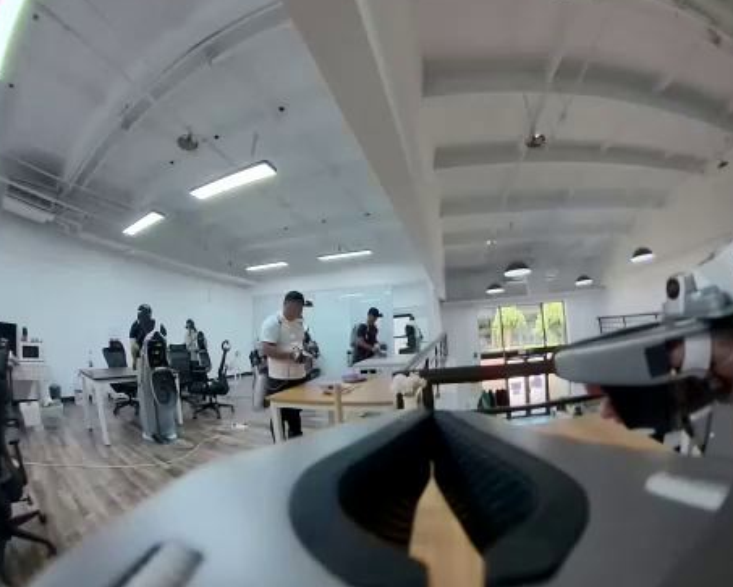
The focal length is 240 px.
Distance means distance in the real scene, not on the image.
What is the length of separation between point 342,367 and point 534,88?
6273 mm

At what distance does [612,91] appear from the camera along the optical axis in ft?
4.332

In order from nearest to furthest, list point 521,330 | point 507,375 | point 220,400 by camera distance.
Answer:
point 507,375 < point 220,400 < point 521,330

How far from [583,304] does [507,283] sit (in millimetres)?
2216

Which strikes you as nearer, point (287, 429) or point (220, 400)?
point (287, 429)

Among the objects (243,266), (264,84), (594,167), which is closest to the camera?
(264,84)

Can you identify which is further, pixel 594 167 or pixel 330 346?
pixel 330 346

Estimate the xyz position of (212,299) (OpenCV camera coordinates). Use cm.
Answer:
(-372.6, 16.3, 571.5)

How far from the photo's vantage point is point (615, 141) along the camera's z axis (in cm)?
214.6

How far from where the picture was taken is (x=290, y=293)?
7.849ft

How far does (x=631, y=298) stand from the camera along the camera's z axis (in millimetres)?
3941

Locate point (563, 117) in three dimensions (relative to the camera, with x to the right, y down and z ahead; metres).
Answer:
(1.889, -1.837, 1.611)

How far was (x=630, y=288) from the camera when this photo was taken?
401.1cm

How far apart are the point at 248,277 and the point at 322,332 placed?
2508 millimetres

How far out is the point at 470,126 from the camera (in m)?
2.644

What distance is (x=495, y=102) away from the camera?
7.025 ft

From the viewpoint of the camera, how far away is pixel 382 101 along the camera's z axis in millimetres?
876

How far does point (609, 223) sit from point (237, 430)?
340.55 inches

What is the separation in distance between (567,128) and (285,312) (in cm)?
428.3

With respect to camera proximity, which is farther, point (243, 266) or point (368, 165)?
point (243, 266)

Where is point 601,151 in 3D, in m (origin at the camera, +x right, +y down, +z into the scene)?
(3.593, -2.347, 2.401)

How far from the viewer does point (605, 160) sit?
239.2cm

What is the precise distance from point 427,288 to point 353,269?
1937 millimetres
